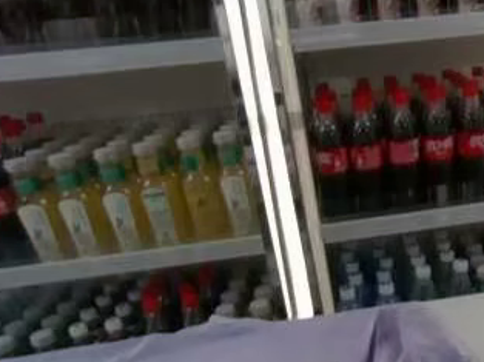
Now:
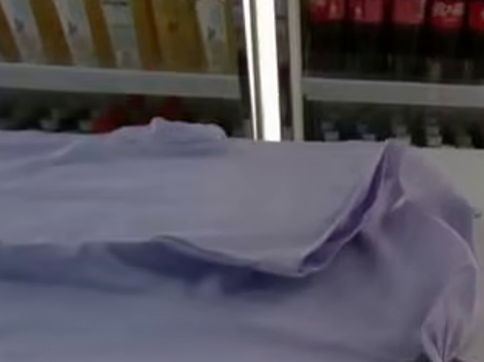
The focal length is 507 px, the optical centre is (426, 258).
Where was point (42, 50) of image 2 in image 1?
[96, 243]
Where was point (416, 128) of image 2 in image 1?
[428, 247]
